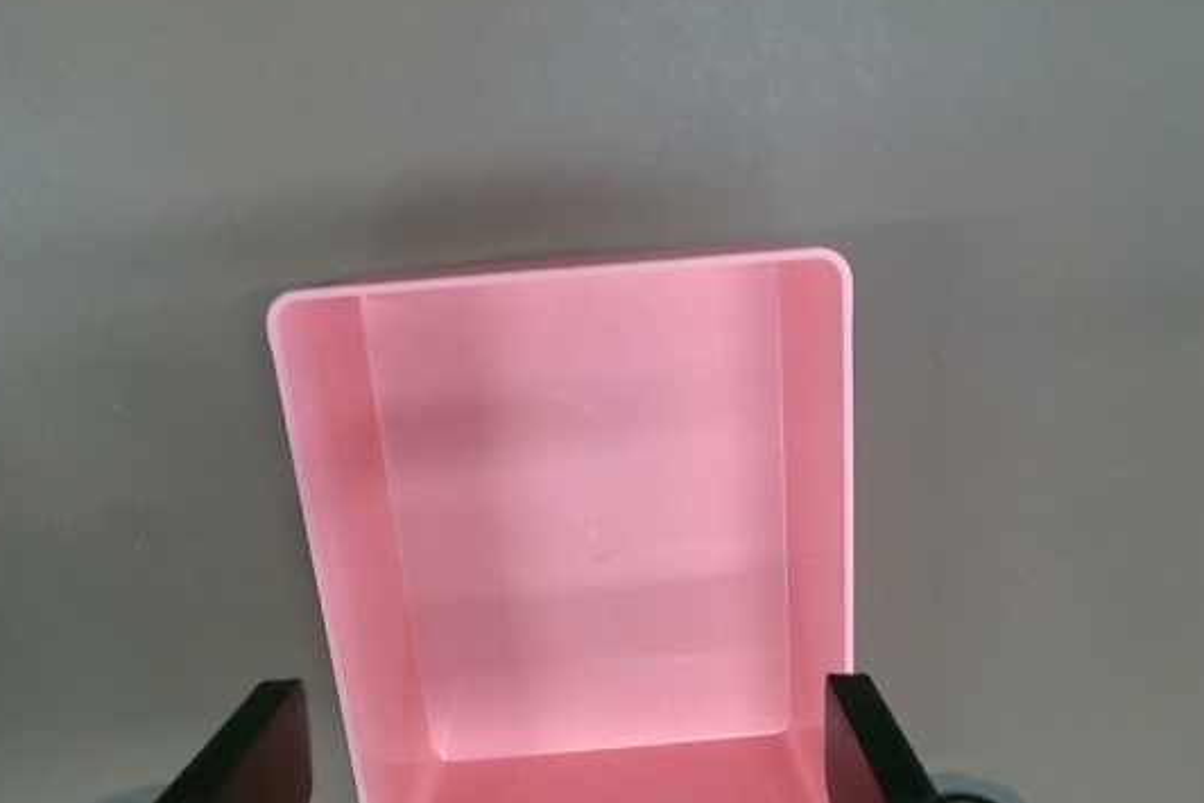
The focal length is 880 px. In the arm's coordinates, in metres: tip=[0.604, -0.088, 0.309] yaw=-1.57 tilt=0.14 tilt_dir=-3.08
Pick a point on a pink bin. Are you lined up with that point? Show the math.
Pink bin: at (578, 469)
Where the gripper would land: (593, 337)
Offset right in the picture ~ -0.010 m
Offset up in the picture ~ -0.075 m
Picture right, in the arm's axes = (cos(yaw), sin(yaw)) = (cos(-1.57), sin(-1.57)) = (0.001, -1.000)
Picture up, in the arm's axes = (-sin(yaw), cos(yaw)) = (1.000, 0.001)
Move = offset right * picture right + offset up * picture up = -0.010 * (0.001, -1.000) + (-0.075) * (1.000, 0.001) = (-0.075, 0.010) m
Goal = tip + move = (0.604, -0.088) + (-0.075, 0.010) = (0.529, -0.078) m
Length of the move = sqrt((-0.075)**2 + 0.010**2) = 0.076 m
Lined up (within 0.02 m)? 0.076 >= 0.02, so no
